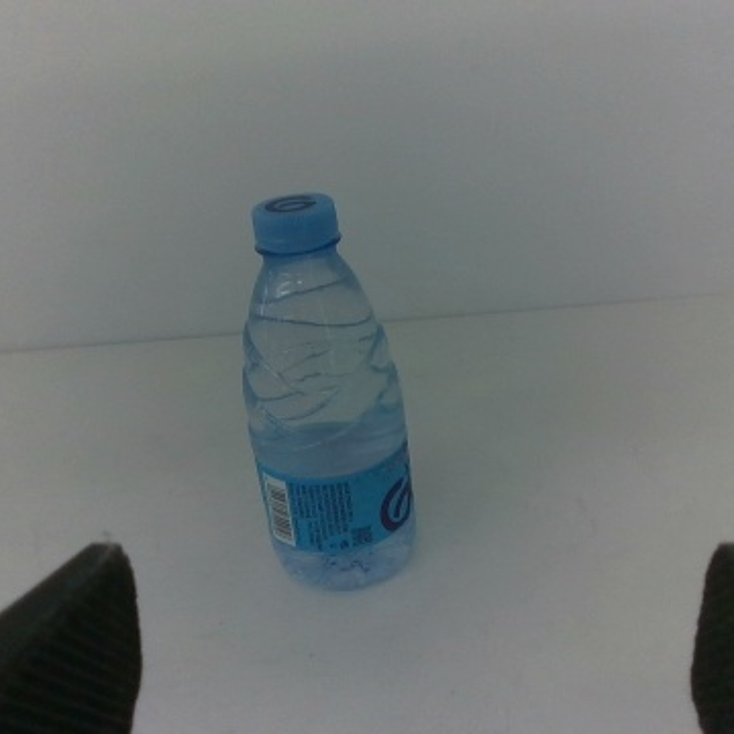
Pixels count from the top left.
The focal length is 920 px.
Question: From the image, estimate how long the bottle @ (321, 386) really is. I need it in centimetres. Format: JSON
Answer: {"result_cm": 16.1}

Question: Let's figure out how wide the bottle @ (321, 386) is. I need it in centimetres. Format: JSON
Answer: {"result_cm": 6.2}

